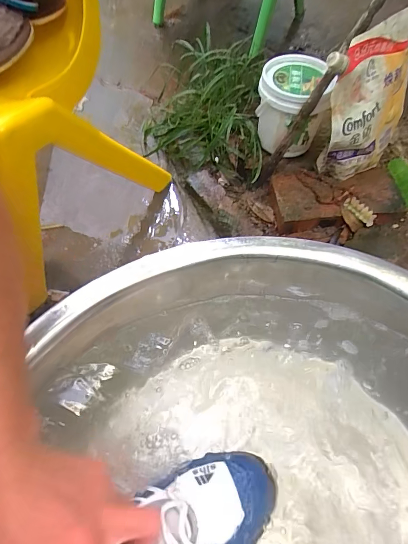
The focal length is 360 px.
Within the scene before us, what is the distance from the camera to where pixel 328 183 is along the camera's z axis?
64.3cm

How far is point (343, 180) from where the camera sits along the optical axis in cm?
64.4

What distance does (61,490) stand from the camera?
0.829 feet

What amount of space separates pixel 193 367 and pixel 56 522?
0.690 feet

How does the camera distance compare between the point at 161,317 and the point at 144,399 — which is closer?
the point at 144,399

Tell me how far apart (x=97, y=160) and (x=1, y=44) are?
155 mm

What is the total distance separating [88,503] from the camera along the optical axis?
253 millimetres

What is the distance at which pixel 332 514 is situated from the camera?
0.37m

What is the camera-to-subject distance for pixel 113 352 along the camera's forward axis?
0.42 meters

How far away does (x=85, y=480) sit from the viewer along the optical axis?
0.27 meters

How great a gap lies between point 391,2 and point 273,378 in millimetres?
492

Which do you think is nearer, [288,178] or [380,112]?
[380,112]

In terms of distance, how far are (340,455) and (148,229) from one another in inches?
17.73

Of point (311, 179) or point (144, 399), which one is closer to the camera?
point (144, 399)

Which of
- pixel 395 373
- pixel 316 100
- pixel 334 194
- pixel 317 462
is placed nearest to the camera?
pixel 317 462

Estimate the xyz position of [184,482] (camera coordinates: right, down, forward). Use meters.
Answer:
(-0.020, 0.219, 0.367)

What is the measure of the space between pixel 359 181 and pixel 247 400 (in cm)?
45.1

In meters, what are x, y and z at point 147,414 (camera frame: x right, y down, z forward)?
(-0.063, 0.158, 0.394)

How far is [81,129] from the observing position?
17.23 inches

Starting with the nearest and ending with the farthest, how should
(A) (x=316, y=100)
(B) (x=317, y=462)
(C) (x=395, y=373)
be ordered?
(B) (x=317, y=462) < (C) (x=395, y=373) < (A) (x=316, y=100)

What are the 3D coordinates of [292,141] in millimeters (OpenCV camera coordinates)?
(150, -223, 607)

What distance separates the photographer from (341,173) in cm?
62.8

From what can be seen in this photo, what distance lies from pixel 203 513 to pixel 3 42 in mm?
493
